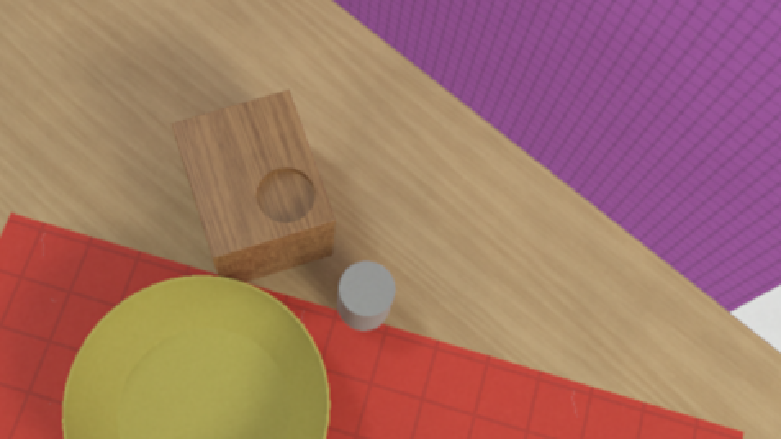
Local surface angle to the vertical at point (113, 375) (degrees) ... 41
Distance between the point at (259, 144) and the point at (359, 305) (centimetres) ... 10.5
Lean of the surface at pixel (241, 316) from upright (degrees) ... 38
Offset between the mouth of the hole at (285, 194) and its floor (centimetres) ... 0.7
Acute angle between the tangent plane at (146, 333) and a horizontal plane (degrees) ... 50
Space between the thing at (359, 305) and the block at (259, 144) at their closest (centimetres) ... 2.0
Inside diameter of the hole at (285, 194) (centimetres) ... 3.2
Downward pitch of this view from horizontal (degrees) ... 70
